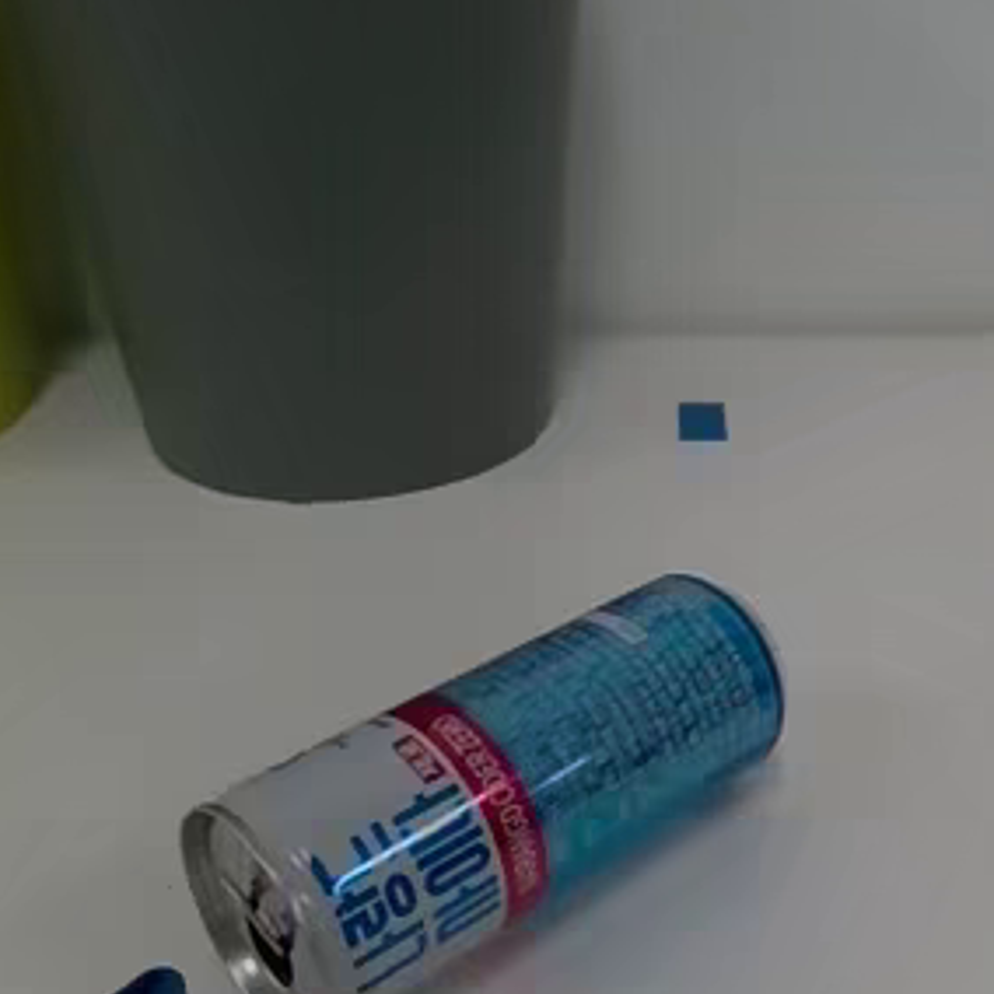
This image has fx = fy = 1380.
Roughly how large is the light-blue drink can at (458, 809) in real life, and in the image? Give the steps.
True size ≈ 13.9 cm
Edge pixels: (219, 952), (760, 629)
Size in the image = √((760 − 219)² + (952 − 629)²) = 630 px
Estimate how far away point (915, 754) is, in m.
0.366
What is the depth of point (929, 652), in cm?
41.0
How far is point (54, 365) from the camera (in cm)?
59.9
